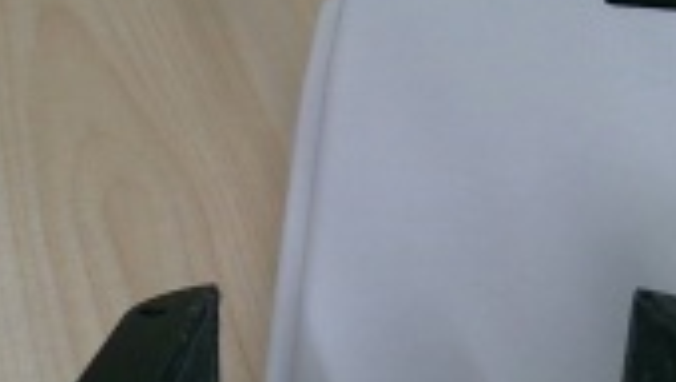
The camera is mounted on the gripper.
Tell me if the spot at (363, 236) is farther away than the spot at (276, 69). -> No
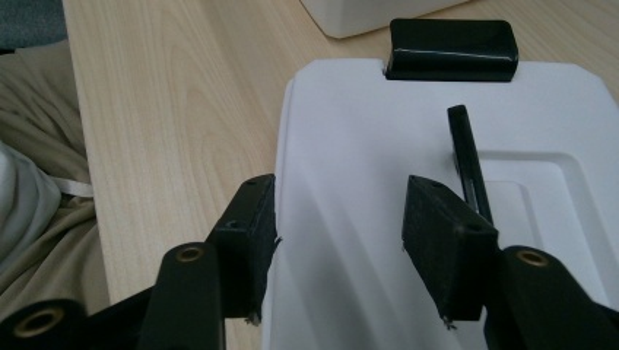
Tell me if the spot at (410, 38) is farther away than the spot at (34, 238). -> No
